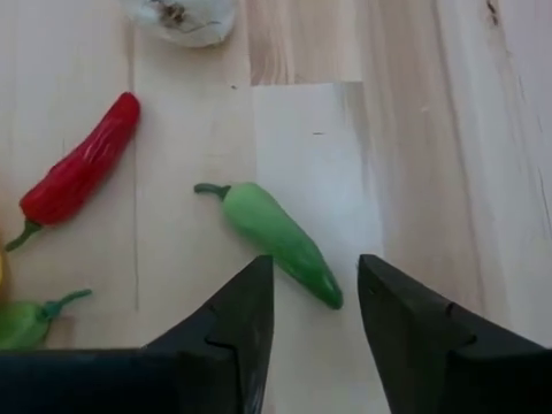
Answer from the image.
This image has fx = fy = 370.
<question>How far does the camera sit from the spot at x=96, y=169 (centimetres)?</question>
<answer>about 12.5 centimetres</answer>
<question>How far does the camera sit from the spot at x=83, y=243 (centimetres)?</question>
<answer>about 12.9 centimetres</answer>
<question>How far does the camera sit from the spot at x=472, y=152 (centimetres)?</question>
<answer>about 14.2 centimetres</answer>
